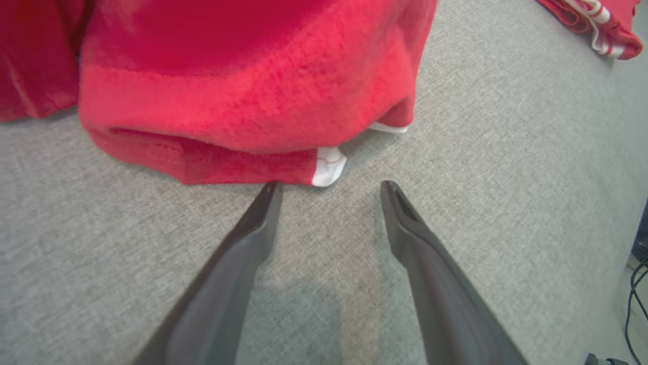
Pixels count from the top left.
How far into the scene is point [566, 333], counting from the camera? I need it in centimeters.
11.7 centimeters

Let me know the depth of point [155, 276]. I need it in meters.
0.083 meters

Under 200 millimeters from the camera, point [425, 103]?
yes

